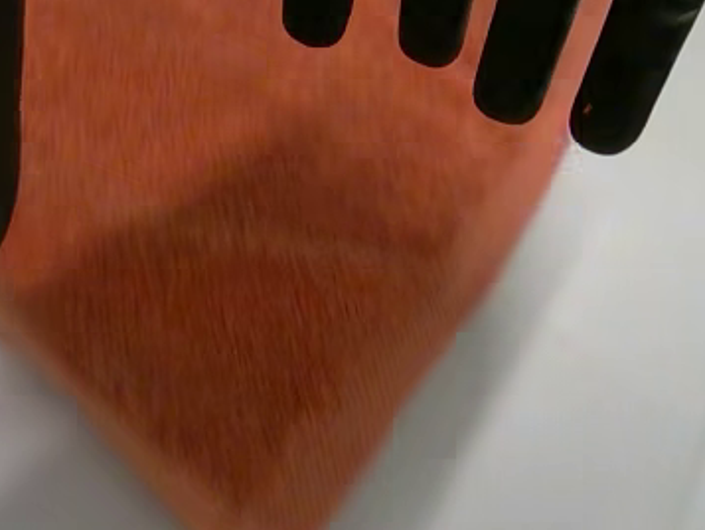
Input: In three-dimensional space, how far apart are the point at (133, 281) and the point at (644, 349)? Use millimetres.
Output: 158 mm
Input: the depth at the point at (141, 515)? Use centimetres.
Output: 16.7 cm
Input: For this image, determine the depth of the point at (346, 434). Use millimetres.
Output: 194 mm
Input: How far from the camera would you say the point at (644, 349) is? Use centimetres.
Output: 24.8 cm
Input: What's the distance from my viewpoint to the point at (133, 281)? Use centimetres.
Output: 19.5 cm
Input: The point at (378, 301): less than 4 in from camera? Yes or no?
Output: no
